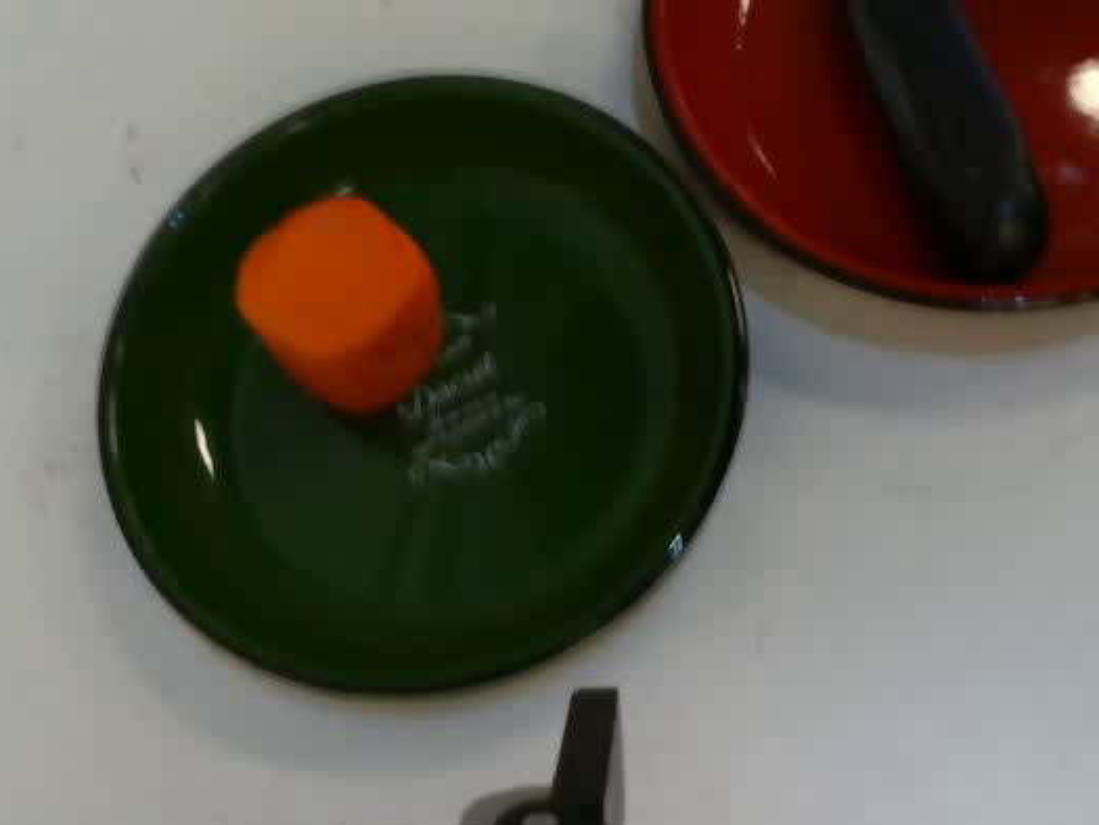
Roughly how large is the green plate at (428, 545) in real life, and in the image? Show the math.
Real size ~ 22.2 cm
Edge pixels: (159, 589), (679, 184)
Size in the image = sqrt((679 - 159)**2 + (589 - 184)**2) = 659 px
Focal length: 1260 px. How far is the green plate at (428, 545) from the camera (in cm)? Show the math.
Depth = focal length * real size / size in the image = 1260 * 22.2 / 659 = 42.4 cm
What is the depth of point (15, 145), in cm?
51.1
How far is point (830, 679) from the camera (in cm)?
41.5
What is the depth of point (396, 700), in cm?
42.8
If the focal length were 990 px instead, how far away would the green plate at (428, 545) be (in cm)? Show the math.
Depth = focal length * real size / size in the image = 990 * 22.2 / 659 = 33.4 cm
